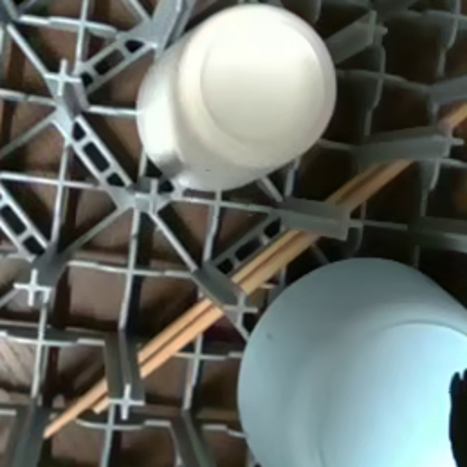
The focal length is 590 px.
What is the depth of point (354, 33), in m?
0.255
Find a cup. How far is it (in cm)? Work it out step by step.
Position in the image: (237, 92)
Endpoints: (186, 33), (284, 165)
Apparent span = sqrt((284 - 186)^2 + (165 - 33)^2) = 164 px
Physical span ≈ 5.7 cm
Depth = focal length * physical span / apparent span = 590 * 5.7 / 164 = 20.5 cm
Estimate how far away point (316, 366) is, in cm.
22.7
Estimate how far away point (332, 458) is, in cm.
22.1
